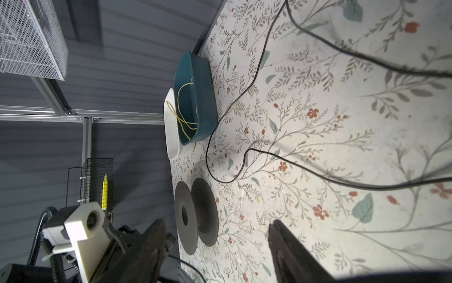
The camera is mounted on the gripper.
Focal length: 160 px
Measured left/right from the fingertips, the teal bin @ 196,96 sits 4.8 centimetres left.
With the gripper as reference, the grey disc @ 187,239 sits to the left.
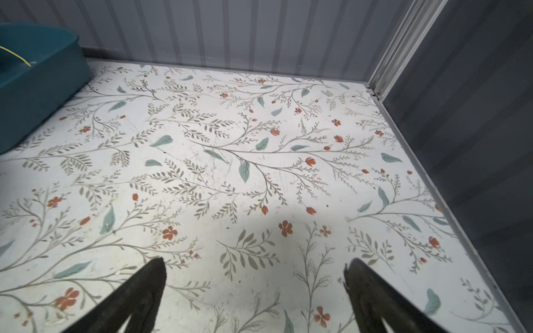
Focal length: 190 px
Measured left/right from the fingertips, the teal bin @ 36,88 sits 29.8 centimetres left.
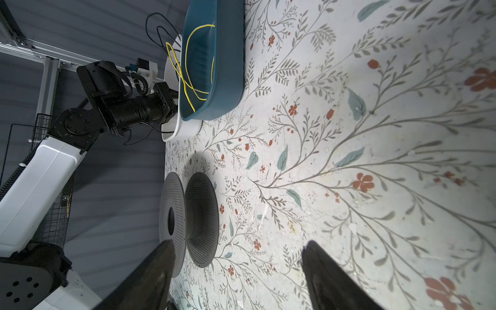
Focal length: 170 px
Measured left/right from the fingertips, the grey disc @ 200,193 sits 8.7 centimetres left.
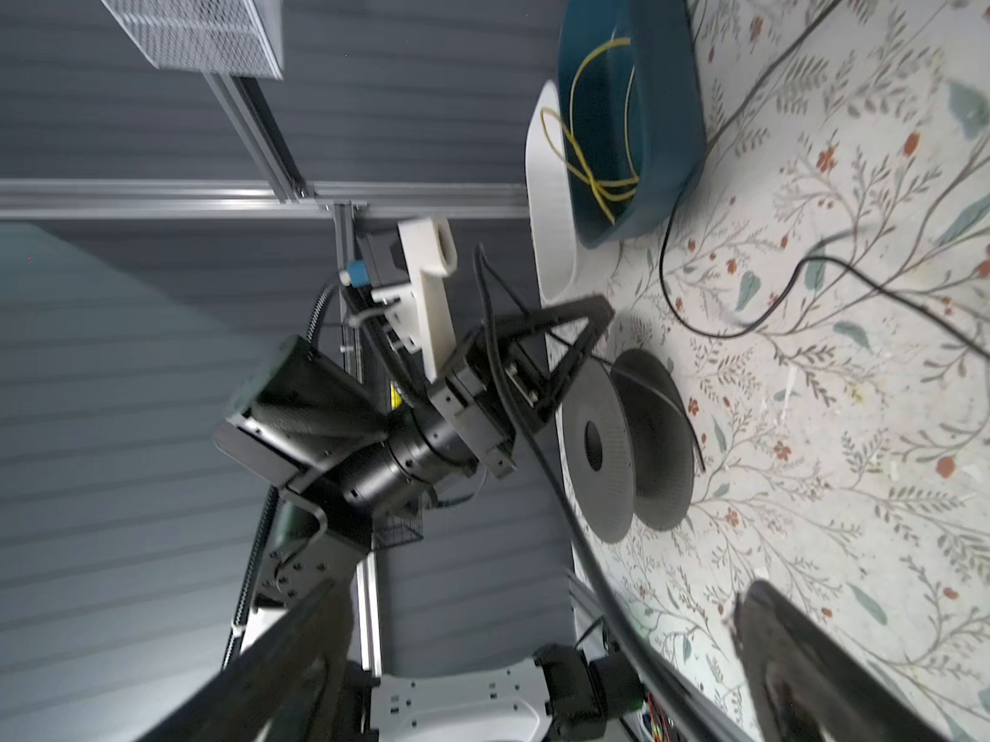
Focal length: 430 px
Measured left/right from the fingertips, the grey disc @ 594,421 sits 6.0 centimetres right.
